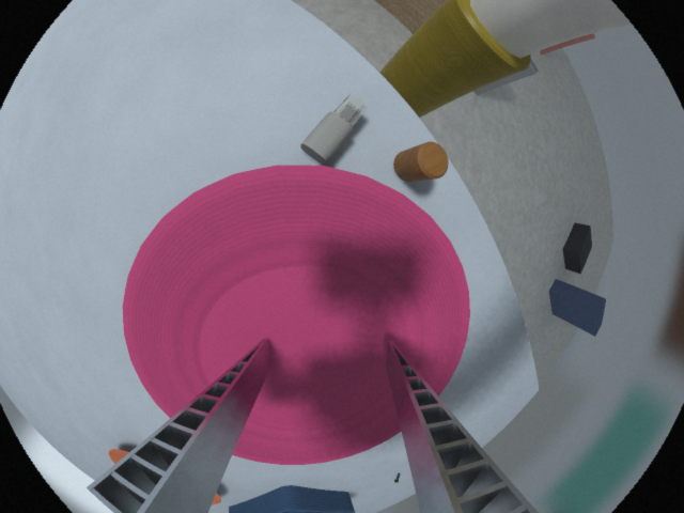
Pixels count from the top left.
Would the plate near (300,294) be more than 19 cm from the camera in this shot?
No
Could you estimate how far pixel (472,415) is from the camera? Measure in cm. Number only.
21.2
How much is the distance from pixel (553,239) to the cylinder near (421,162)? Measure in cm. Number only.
250.8
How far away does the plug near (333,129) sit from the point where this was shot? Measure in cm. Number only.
9.2
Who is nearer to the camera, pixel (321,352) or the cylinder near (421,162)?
cylinder near (421,162)
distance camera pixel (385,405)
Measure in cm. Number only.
15.0
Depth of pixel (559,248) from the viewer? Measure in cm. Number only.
165.2
